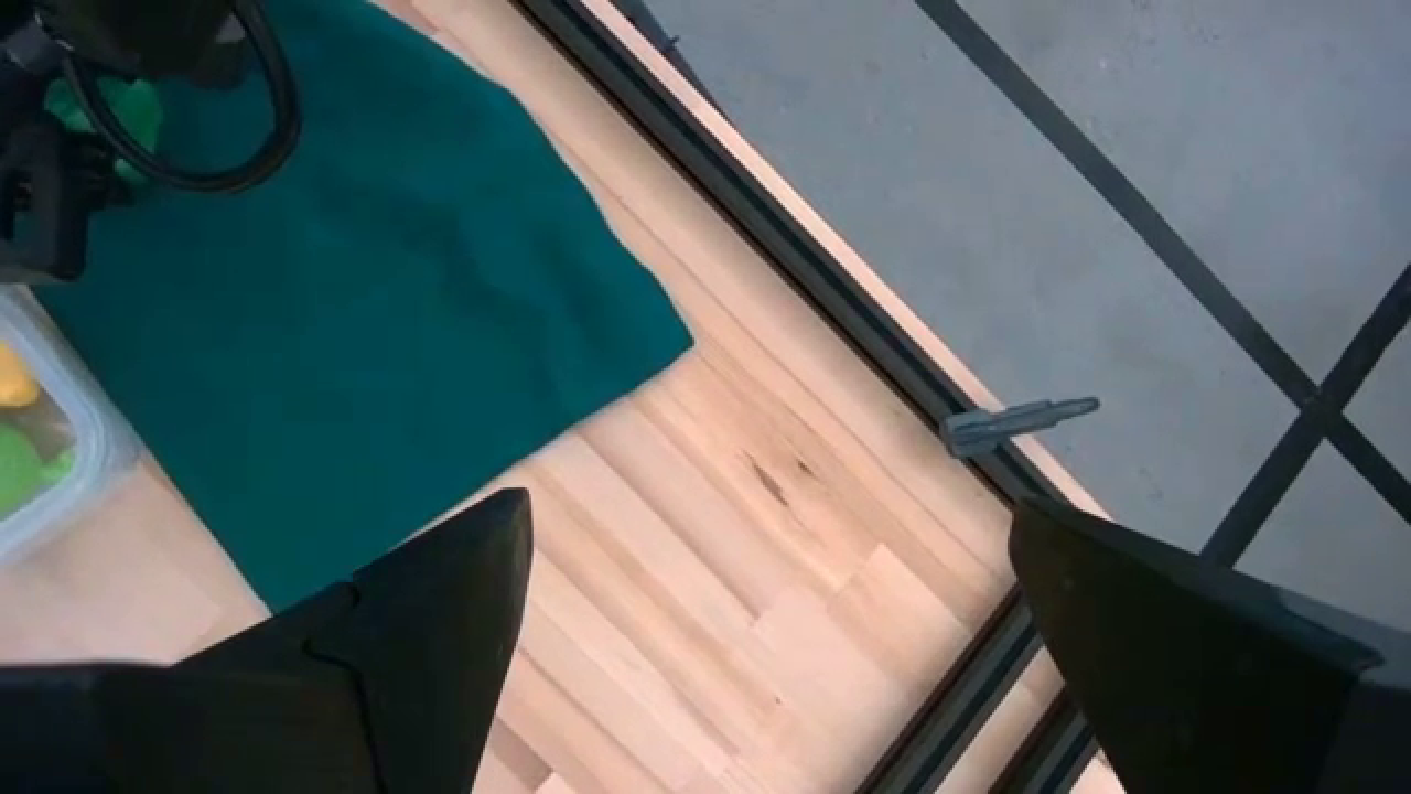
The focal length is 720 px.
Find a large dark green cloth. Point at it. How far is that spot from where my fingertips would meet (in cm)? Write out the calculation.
Where the fingertips would meet: at (768, 524), depth ≈ 10.9 cm
Large dark green cloth: at (349, 329), depth ≈ 33.1 cm
Ahead = object depth - fingertip depth = 33.1 - 10.9 = 22.2 cm
Right of the fingertips ≈ -17.2 cm
Down from the fingertips ≈ -5.2 cm
Distance = √(ahead² + right² + down²) = √(22.2² + (-17.2)² + (-5.2)²) = 28.6 cm
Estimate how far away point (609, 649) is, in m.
0.34
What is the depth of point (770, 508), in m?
0.36
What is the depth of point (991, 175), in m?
1.42
